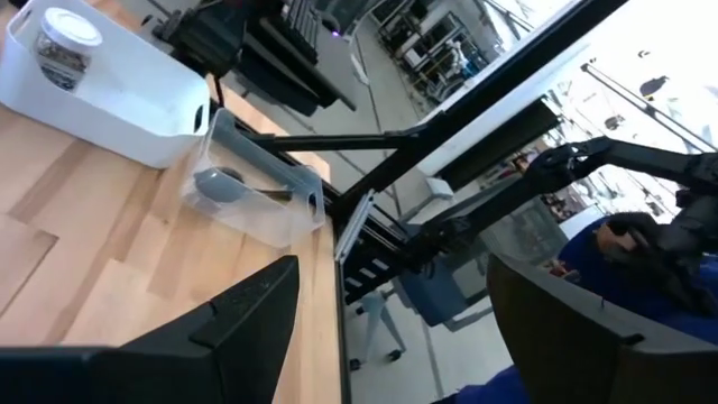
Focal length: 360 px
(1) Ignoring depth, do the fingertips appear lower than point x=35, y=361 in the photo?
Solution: No.
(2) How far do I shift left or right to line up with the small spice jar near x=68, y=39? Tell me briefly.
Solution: 28.6 centimetres left or so.
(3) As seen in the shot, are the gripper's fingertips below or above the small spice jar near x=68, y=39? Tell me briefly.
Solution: The gripper's fingertips appear below the small spice jar near x=68, y=39 in the shot.
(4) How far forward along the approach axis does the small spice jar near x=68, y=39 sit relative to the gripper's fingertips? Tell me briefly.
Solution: Roughly 27.2 centimetres.
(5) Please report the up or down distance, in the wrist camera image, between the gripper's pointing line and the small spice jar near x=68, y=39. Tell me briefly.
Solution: Nudge it 8.6 centimetres up.
